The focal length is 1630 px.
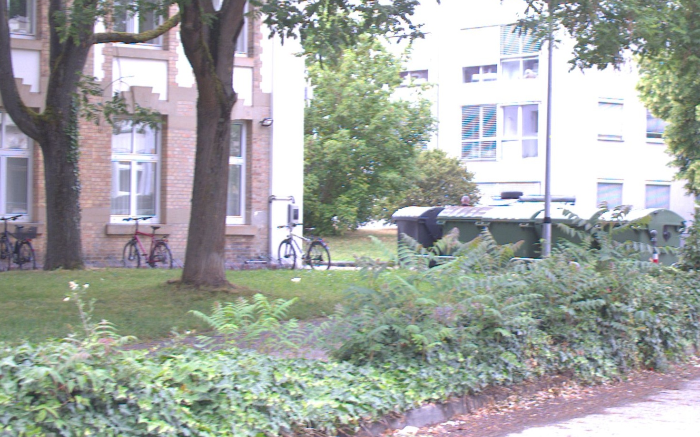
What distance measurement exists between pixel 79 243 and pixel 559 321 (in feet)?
49.4

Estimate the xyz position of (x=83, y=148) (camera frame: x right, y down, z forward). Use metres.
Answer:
(-4.36, -1.15, 26.70)

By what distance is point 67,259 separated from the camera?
87.2ft

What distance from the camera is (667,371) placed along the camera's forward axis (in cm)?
1411

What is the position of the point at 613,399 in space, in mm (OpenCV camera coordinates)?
(2009, 1366, 12398)

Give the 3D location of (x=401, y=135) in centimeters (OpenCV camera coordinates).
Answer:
(162, -260, 5147)

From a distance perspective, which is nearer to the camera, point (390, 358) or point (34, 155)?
point (390, 358)

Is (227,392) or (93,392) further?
(227,392)

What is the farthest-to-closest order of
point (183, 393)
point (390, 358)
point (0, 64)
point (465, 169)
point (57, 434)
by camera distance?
point (465, 169)
point (0, 64)
point (390, 358)
point (183, 393)
point (57, 434)

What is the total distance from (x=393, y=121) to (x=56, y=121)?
82.6ft

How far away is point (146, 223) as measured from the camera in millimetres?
34151

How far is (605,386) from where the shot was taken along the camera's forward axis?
493 inches

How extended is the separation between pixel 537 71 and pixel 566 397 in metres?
52.1

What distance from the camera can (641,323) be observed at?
1367cm

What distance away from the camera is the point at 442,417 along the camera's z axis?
1016 centimetres

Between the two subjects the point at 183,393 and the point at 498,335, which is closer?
the point at 183,393

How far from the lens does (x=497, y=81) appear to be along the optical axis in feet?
213

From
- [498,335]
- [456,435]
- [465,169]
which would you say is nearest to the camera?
[456,435]

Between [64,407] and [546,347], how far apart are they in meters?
5.57

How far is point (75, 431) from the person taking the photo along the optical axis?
23.2ft

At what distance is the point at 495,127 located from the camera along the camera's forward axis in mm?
64627

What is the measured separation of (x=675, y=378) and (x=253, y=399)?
21.8ft

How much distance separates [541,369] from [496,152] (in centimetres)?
5308
